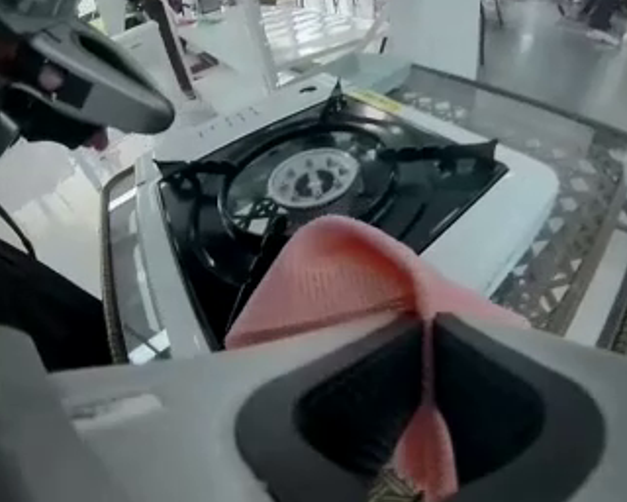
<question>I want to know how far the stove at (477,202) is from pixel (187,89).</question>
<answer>about 288.5 centimeters</answer>
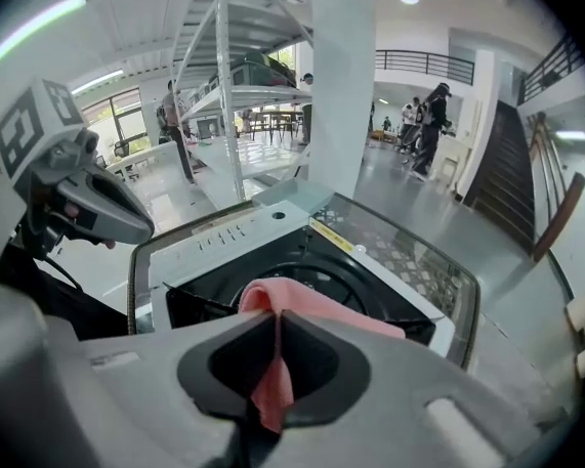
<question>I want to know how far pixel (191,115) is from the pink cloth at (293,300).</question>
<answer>about 157.8 centimeters</answer>
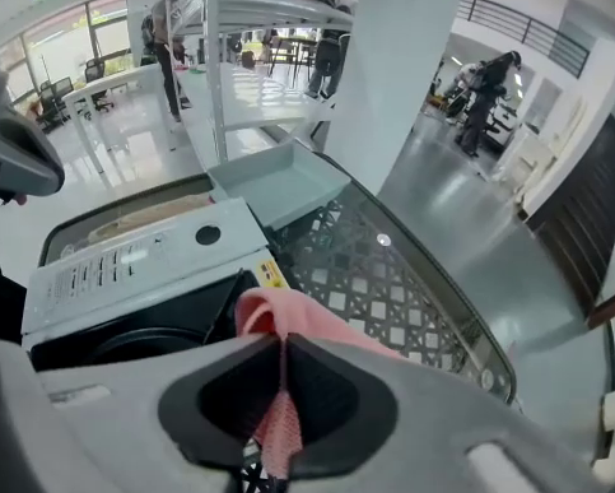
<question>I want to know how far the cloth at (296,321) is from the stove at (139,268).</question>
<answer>about 13.0 centimeters</answer>
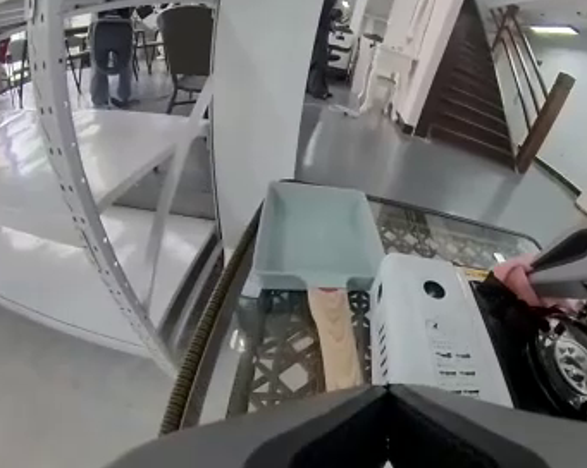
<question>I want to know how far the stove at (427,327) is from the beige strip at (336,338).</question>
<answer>about 7.5 centimeters</answer>
